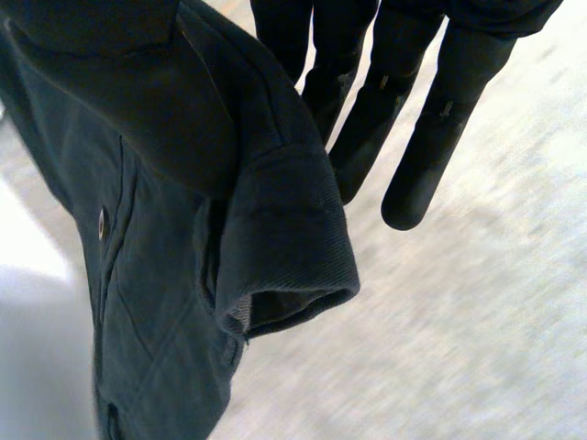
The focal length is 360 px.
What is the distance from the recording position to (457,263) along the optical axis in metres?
0.547

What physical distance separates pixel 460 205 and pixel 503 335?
7.78 inches

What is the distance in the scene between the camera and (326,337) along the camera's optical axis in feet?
1.885

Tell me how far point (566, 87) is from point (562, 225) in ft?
0.720

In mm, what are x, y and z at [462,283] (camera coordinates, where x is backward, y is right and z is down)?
(-541, 259, 100)

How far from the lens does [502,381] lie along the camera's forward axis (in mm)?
509

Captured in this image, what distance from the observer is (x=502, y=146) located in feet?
1.849

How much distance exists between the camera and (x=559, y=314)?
50.4 centimetres

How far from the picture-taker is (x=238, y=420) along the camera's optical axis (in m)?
0.575

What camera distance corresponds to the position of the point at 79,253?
2.276 feet

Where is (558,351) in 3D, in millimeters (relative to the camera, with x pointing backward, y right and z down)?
(-497, 372, 187)

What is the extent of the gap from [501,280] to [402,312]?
15.1cm

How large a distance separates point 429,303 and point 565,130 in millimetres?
335

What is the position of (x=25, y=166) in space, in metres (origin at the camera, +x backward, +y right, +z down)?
(-0.764, -0.566, -0.108)

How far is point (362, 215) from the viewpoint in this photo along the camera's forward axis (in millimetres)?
600

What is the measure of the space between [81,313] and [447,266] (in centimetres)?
59.7

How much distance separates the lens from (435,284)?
549 mm

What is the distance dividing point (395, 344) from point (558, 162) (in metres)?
0.367
